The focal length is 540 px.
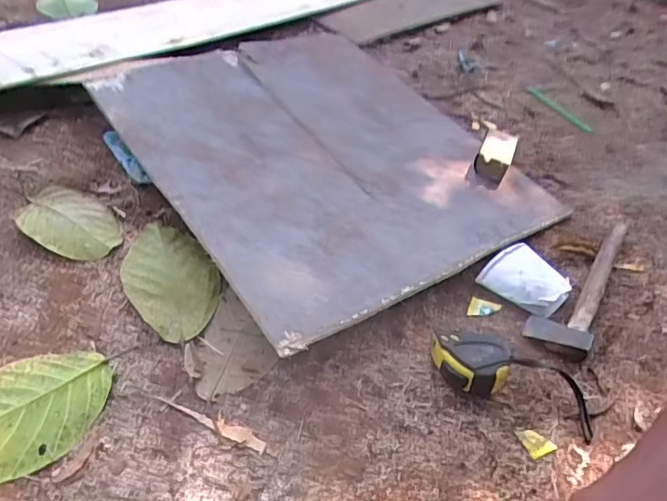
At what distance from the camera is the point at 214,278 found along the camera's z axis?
2.170ft

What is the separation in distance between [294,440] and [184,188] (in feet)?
1.145

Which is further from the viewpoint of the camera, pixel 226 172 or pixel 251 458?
pixel 226 172

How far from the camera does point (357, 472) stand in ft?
1.698

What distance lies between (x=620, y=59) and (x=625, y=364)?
34.68 inches

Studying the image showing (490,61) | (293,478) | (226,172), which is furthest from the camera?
(490,61)

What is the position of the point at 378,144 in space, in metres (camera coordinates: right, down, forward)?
(0.071, -0.166, 0.858)

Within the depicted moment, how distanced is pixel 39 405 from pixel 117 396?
0.230 feet

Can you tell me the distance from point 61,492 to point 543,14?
146.6 centimetres

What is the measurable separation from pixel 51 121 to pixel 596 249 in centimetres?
83.5

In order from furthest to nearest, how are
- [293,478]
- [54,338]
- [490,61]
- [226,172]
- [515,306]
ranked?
[490,61]
[226,172]
[515,306]
[54,338]
[293,478]

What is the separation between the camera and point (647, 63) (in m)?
1.224

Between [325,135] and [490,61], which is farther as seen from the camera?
[490,61]

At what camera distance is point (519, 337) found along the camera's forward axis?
638 millimetres

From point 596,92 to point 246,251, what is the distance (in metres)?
0.850

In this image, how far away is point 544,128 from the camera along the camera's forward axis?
0.988 metres

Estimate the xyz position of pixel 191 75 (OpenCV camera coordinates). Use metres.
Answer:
(-0.238, -0.291, 0.909)

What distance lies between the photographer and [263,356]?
1.964 ft

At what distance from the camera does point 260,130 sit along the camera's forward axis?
84.2cm

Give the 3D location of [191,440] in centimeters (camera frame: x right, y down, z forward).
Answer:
(-13.8, 18.5, 52.9)

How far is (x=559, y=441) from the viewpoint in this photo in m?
0.551

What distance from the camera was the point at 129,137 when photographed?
0.780m

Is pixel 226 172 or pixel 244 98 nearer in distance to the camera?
pixel 226 172
